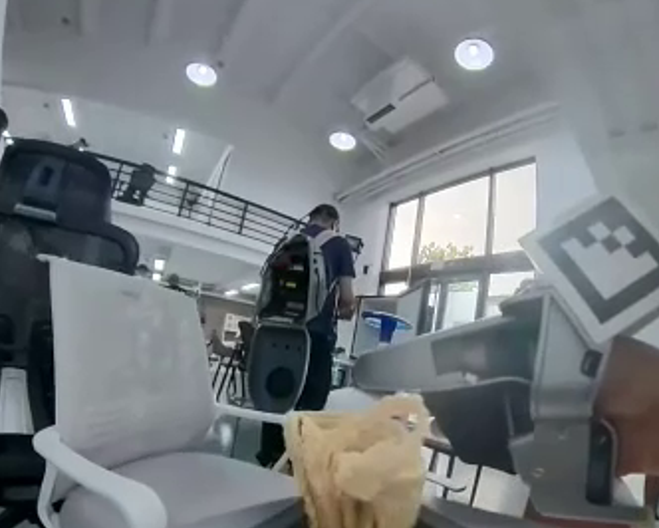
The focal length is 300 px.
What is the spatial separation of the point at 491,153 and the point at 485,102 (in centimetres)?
91.1

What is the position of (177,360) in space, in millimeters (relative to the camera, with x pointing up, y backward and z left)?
(-235, -717, 404)

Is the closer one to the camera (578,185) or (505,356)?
(505,356)

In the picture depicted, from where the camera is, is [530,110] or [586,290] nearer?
[586,290]

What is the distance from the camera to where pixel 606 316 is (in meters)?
0.098

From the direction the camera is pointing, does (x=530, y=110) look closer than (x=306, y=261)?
No

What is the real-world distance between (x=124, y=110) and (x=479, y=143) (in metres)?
6.211

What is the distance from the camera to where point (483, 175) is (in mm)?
5085

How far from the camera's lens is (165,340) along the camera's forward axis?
0.707 metres

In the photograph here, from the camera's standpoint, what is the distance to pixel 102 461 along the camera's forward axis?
44.4cm

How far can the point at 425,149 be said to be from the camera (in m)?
5.400

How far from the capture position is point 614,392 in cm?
8.8

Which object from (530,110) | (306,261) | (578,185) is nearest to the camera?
(306,261)

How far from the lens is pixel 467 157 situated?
521.7 cm

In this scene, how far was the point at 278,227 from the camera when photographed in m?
6.471

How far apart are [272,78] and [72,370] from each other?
20.480 ft

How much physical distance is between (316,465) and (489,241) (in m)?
5.299

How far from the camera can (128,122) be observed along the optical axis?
5.102 meters

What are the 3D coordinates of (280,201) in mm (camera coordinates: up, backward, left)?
(1389, -6773, 1059)

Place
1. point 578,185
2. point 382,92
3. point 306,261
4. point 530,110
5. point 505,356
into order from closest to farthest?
1. point 505,356
2. point 306,261
3. point 578,185
4. point 530,110
5. point 382,92

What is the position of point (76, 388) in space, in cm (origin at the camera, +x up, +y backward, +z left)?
(-19.2, -42.3, 46.4)

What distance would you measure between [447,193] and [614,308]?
6144 millimetres

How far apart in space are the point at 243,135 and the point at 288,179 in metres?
1.305
